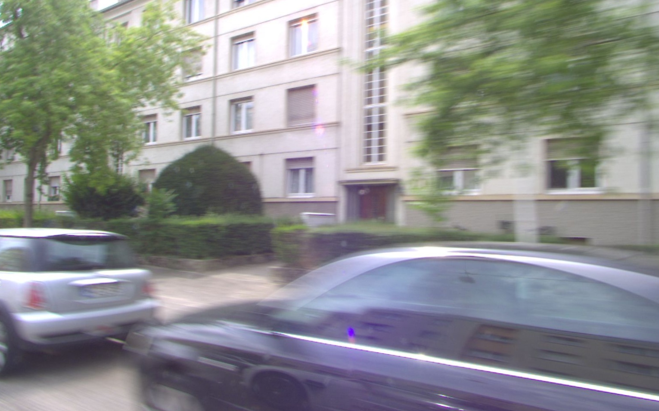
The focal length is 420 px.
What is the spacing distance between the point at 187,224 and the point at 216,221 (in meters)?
0.80

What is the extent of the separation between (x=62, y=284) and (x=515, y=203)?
12.9 meters

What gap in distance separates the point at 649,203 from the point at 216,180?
41.9 ft

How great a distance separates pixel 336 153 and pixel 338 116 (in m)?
1.46

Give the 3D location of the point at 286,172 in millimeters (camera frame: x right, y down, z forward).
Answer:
(-1915, -1429, 18998)

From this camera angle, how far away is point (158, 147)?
77.6 feet

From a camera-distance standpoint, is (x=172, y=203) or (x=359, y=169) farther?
(x=359, y=169)

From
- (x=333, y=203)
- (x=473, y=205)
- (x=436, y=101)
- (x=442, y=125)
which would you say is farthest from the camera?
(x=333, y=203)

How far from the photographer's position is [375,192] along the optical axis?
56.1ft

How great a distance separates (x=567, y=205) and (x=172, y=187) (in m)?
12.3

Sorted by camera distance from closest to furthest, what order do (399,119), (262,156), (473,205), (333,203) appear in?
(473,205) < (399,119) < (333,203) < (262,156)

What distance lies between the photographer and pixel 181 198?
1318 centimetres

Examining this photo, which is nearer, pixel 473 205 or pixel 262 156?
pixel 473 205

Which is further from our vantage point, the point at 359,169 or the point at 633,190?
the point at 359,169

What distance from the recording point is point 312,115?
18.4m

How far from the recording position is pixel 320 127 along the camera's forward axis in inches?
704

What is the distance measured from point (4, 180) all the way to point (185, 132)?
21.3 metres

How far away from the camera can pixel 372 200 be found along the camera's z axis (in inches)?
677

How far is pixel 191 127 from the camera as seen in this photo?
2330 cm

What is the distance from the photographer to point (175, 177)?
13579 millimetres

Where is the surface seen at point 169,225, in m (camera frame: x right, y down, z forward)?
(-4.46, 0.54, 11.84)

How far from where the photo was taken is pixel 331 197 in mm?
17426

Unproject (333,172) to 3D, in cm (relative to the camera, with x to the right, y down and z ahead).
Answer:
(18, -133, 1750)
